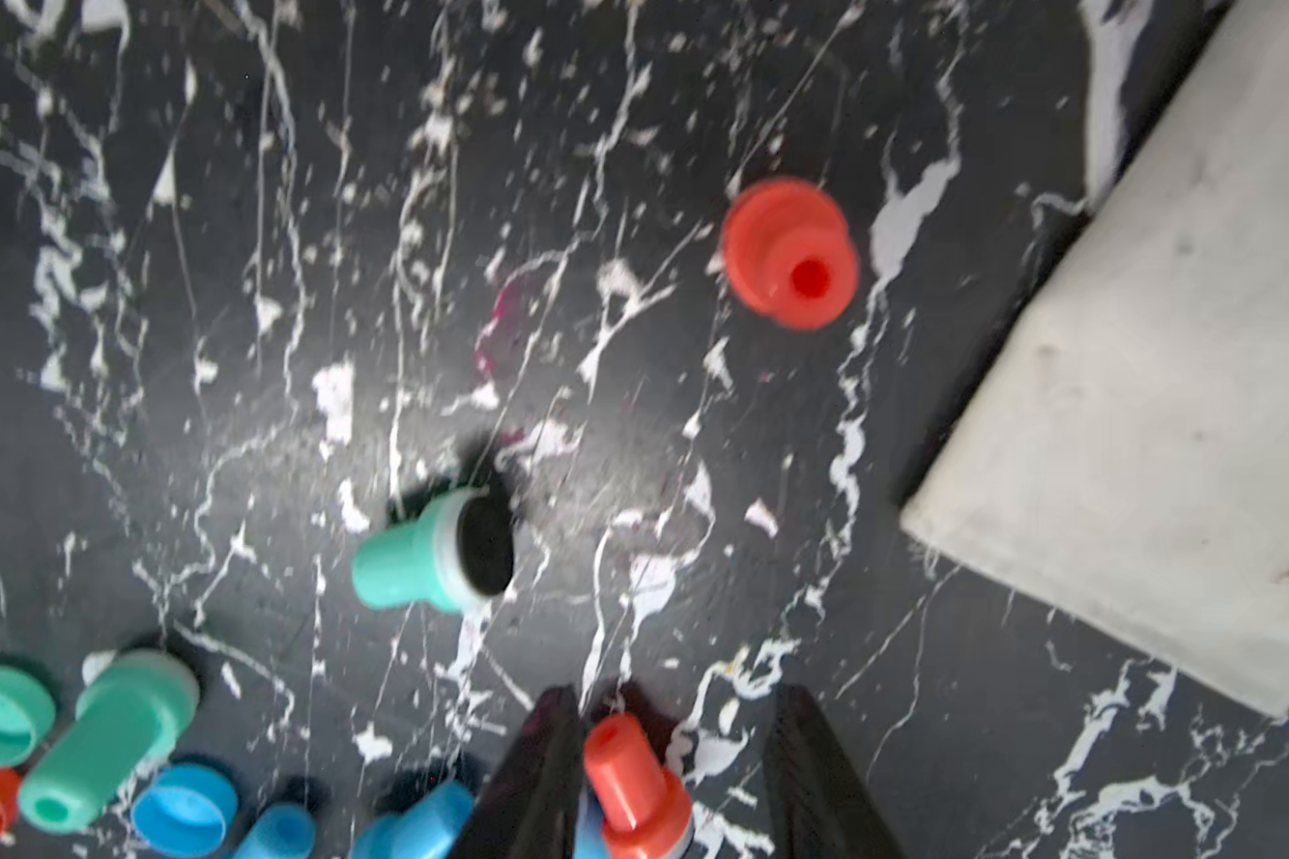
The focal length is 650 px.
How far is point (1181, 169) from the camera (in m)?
0.143
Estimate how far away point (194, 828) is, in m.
0.199
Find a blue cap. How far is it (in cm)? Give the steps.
Pixel: (181, 806)
Endpoints: (146, 789), (228, 830)
Size in pixels = √((228 - 146)² + (830 - 789)²) = 92 px
True size ≈ 2.6 cm
Distance = focal length · true size / size in pixels = 650 · 2.6 / 92 = 18.4 cm
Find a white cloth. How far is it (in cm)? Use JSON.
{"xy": [1287, 316], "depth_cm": 15.2}
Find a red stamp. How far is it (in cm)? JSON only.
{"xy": [633, 787], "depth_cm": 17.7}
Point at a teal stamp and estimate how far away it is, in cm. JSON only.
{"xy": [431, 552], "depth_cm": 14.5}
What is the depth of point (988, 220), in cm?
15.1
